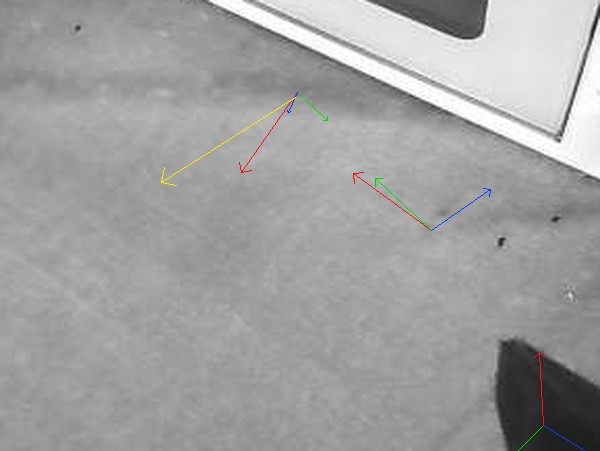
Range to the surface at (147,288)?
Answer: 37.4 centimetres.
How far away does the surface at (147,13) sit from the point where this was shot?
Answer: 43.4 centimetres.
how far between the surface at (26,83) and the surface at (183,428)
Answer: 18.0 centimetres.
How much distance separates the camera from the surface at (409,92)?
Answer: 37.3 centimetres.
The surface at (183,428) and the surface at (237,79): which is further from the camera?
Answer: The surface at (237,79).
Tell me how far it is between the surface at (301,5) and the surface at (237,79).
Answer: 5.2 centimetres.
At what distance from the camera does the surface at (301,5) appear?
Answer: 37.9 centimetres.
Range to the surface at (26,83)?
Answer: 42.2 centimetres.
